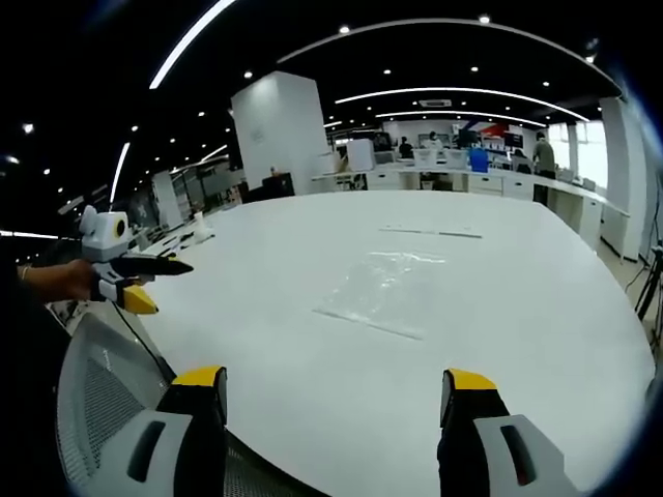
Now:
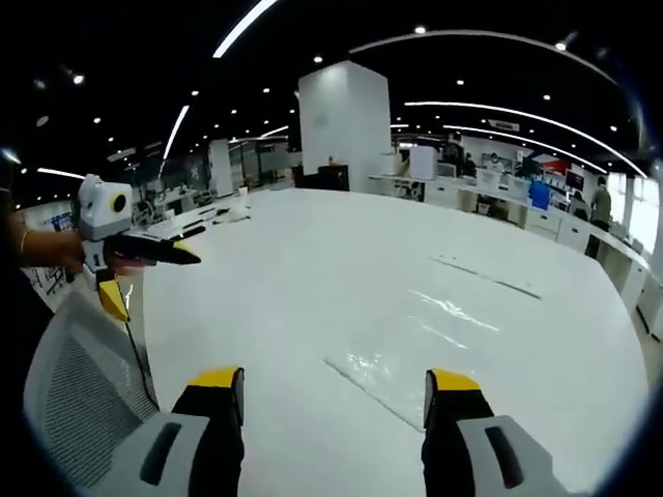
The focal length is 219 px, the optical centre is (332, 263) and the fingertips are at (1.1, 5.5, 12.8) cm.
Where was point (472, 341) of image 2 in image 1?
[430, 282]
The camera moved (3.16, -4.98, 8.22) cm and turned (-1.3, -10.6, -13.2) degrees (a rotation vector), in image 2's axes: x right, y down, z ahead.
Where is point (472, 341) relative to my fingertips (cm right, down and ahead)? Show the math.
Same point in image 1: (430, 282)
Lens distortion: too large to triangulate
Depth ≈ 25.1 cm
Right of the camera ≈ 20.0 cm
Down from the camera ≈ 11.1 cm
Offset = (right, down, depth) - fingertips = (20.0, 11.1, 25.1) - (1.1, 5.5, 12.8) = (18.9, 5.6, 12.3) cm
Would the fingertips close on that exact spot? no
